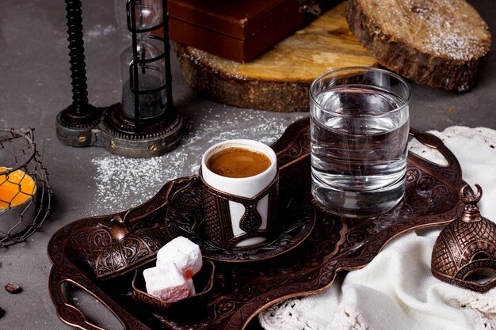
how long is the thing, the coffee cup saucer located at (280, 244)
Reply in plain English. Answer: around 11.3 centimeters
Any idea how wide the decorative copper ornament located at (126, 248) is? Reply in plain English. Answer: Something like 5.4 centimeters.
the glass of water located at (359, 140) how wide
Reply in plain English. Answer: It's about 7.6 centimeters across.
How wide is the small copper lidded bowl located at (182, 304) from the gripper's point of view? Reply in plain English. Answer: 5.4 centimeters or so.
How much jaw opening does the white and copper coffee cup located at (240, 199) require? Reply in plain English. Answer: Approximately 5.6 centimeters.
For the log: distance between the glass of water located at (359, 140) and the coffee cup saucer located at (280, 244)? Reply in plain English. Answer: Just about 10.4 centimeters.
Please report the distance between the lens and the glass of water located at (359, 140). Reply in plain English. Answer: Roughly 87.3 centimeters from the viewpoint.
